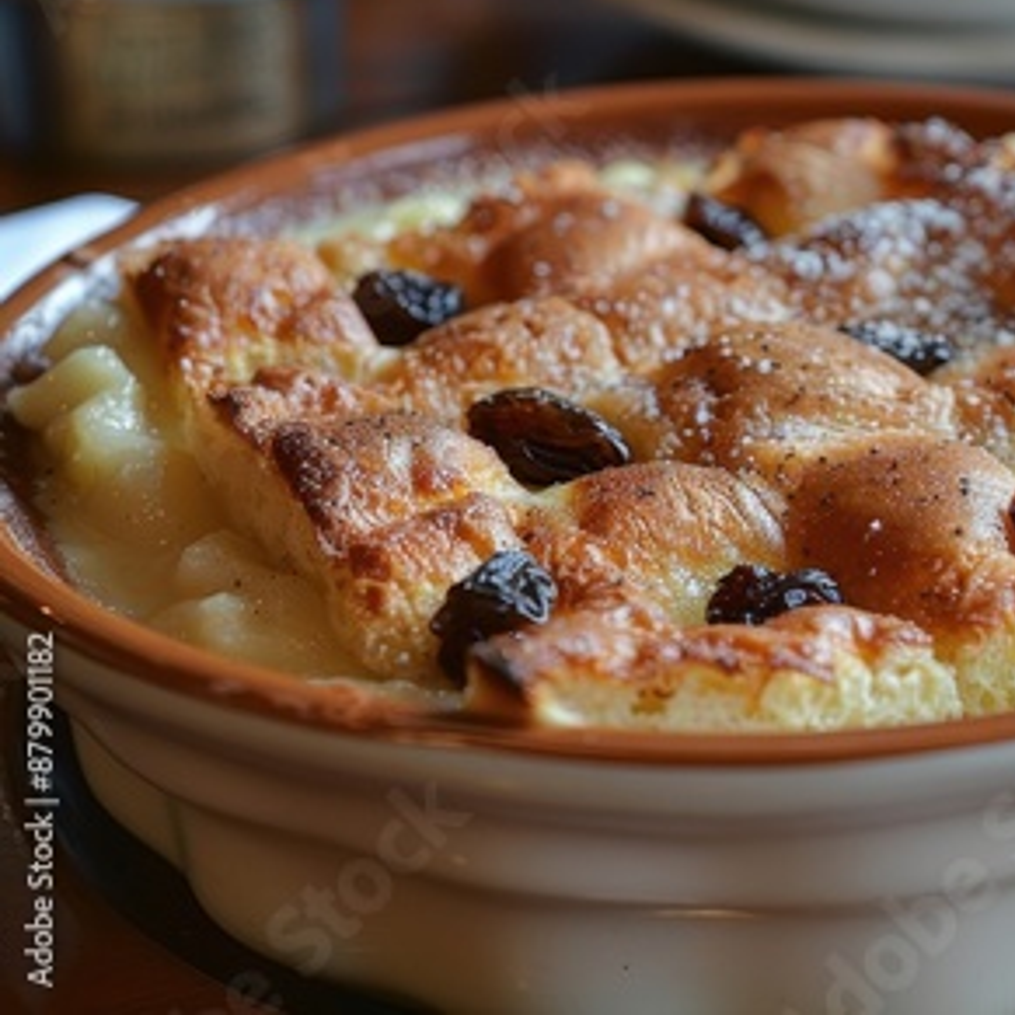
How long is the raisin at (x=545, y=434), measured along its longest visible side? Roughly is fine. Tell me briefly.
19 mm or so.
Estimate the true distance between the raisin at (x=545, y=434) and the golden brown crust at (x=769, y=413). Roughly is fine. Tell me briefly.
Best guess: 25 mm.
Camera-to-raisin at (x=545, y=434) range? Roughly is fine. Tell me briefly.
About 437 mm from the camera.
